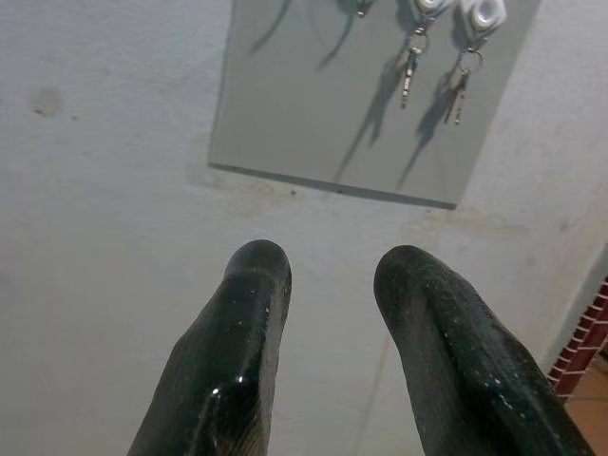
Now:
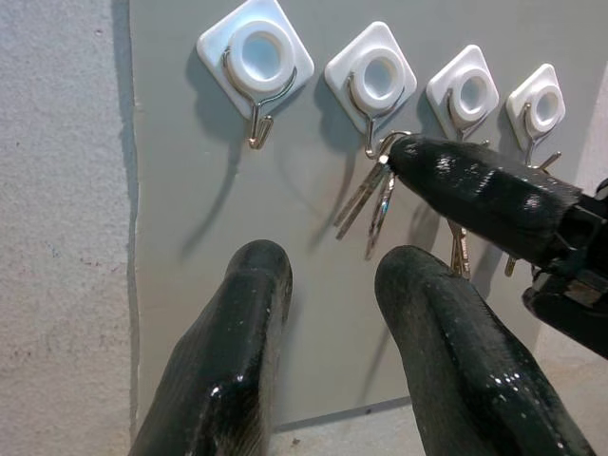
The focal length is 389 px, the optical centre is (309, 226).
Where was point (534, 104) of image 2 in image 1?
[477, 5]
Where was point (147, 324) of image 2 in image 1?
[228, 87]
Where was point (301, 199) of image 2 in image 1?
[318, 36]
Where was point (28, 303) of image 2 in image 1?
[177, 57]
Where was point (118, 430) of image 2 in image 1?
[203, 144]
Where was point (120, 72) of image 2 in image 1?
out of view
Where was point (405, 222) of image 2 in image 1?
[379, 68]
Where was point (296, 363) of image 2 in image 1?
[301, 139]
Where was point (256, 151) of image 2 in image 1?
[297, 1]
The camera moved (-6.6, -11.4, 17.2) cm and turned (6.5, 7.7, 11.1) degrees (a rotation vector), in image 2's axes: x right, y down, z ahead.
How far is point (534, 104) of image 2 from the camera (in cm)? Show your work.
Same point in image 1: (477, 5)
Lens distortion: small
With the camera's turn undone = (477, 5) rotated by (-6.5, -7.7, -11.1) degrees = (374, 47)
Parallax in x = 374 − 534 = -160 px
Pixels from centre = 374 − 309 = 65 px
Depth = (focal length × move right − pixels from centre × move ahead) / parallax = (389 × (-6.6) − 65 × 17.2) / (-160) = (-2567.4 − 1118) / (-160) = -3685.4 / (-160) = 23.0 cm
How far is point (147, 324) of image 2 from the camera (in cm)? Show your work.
Same point in image 1: (228, 87)
Lens distortion: small
With the camera's turn undone = (228, 87) rotated by (-6.5, -7.7, -11.1) degrees = (154, 153)
Parallax in y = 153 − 324 = -171 px
Pixels from centre = 153 − 226 = -73 px
Depth = (focal length × move down − pixels from centre × move ahead) / parallax = (389 × (-11.4) − (-73) × 17.2) / (-171) = (-4434.6 − (-1255.6)) / (-171) = -3179 / (-171) = 18.6 cm
